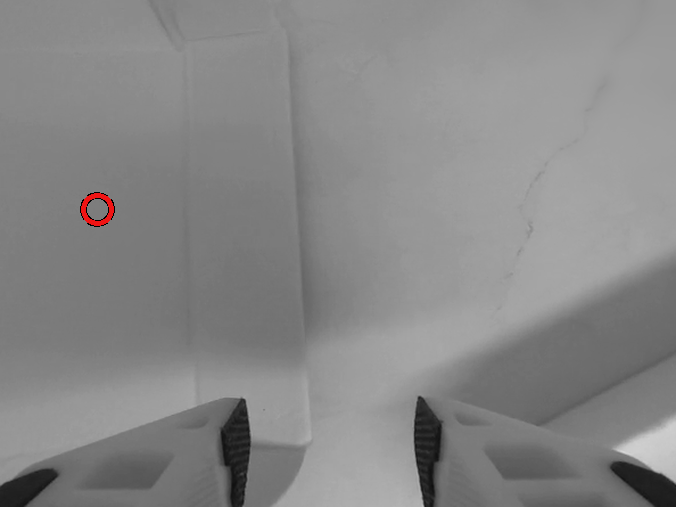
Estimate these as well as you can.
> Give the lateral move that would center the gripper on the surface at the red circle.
left: 8.3 cm
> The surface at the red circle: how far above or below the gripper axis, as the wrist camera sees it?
up: 1.8 cm
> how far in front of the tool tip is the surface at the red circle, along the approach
8.0 cm
